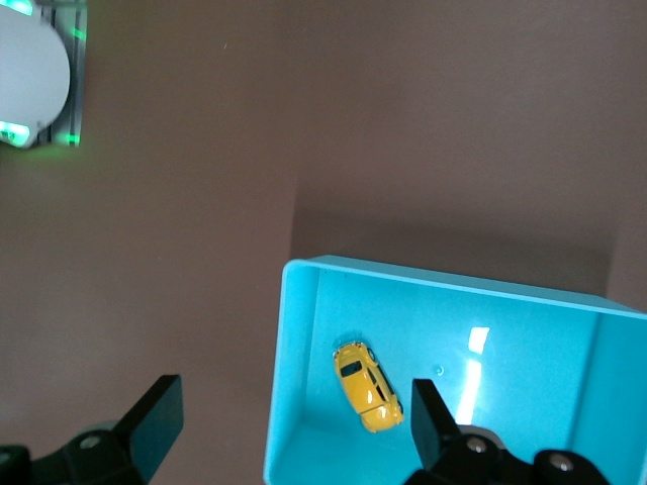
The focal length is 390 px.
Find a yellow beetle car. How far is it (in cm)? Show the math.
Location: (371, 396)
Opposite edges: (343, 345), (389, 427)
Size in pixels = √((389 - 343)² + (427 - 345)²) = 94 px
Real size ≈ 10.3 cm
Distance from the camera = focal length × real size / size in pixels = 390 × 10.3 / 94 = 42.7 cm
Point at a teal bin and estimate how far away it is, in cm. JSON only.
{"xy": [540, 366], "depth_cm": 41.2}
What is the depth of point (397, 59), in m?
0.412
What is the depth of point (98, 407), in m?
0.568
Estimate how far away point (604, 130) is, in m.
0.376
